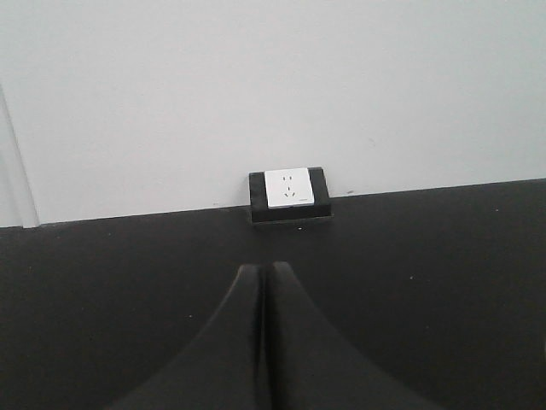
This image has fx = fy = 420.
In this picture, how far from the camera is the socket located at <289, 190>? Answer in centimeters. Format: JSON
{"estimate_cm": 77.6}
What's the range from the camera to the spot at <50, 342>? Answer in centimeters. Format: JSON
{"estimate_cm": 49.5}
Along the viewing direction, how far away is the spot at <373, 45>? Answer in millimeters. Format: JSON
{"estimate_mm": 752}
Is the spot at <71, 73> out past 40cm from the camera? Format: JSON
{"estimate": true}
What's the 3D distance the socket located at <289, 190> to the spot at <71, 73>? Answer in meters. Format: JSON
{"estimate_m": 0.441}
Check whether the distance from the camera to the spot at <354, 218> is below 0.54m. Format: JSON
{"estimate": false}
